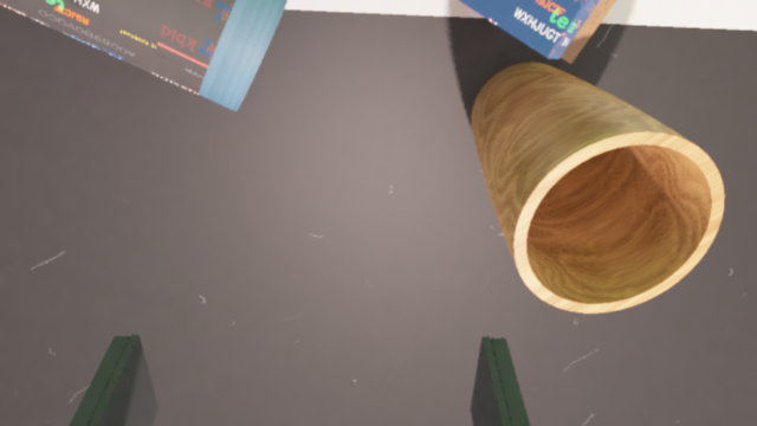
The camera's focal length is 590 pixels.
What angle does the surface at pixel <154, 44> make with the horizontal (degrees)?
24
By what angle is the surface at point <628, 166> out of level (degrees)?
85
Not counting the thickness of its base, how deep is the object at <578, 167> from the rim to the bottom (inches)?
3.9
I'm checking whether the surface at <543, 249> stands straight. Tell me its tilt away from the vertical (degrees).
4
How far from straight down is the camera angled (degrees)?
31
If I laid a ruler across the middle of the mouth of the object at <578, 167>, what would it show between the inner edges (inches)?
2.5
